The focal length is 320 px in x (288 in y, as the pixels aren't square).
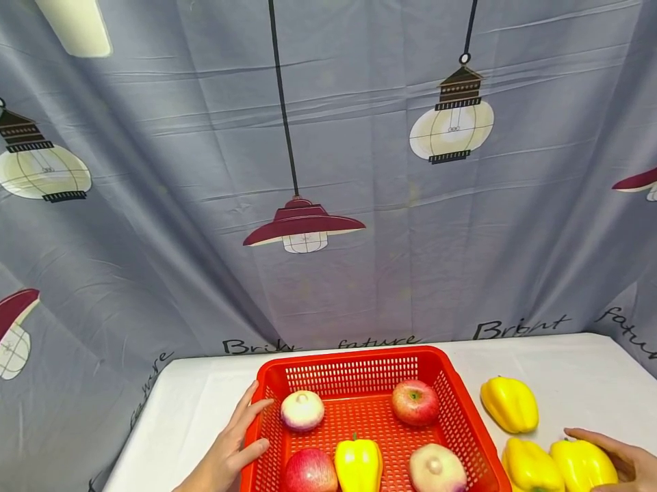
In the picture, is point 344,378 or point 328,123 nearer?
point 328,123

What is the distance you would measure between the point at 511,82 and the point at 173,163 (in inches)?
18.97

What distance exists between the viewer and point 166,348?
711mm

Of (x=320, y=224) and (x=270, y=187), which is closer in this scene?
(x=270, y=187)

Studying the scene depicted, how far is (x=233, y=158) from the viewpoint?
456 millimetres

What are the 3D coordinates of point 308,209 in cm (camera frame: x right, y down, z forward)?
(-3.2, -6.5, 51.8)

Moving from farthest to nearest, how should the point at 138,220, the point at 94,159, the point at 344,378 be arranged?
the point at 344,378, the point at 138,220, the point at 94,159

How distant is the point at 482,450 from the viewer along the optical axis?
453 mm

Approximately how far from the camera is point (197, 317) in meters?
0.651

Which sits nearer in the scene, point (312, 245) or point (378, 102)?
point (378, 102)

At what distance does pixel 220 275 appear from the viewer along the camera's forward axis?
0.599 metres

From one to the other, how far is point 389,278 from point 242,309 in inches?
11.94

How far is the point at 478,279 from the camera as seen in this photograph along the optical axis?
25.31 inches

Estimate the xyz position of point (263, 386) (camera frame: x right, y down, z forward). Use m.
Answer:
(-0.116, 0.277, 0.566)

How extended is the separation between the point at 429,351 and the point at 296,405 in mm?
260

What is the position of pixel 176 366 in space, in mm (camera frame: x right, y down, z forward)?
(-356, 313, 735)

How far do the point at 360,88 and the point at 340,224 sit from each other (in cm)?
22.5

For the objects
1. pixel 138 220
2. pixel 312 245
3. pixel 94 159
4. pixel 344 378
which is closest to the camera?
pixel 94 159

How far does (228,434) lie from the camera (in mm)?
488

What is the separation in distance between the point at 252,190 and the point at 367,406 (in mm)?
492

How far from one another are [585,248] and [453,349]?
336 mm

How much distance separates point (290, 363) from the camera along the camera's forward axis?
61.1 cm

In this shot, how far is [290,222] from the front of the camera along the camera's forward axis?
0.529m
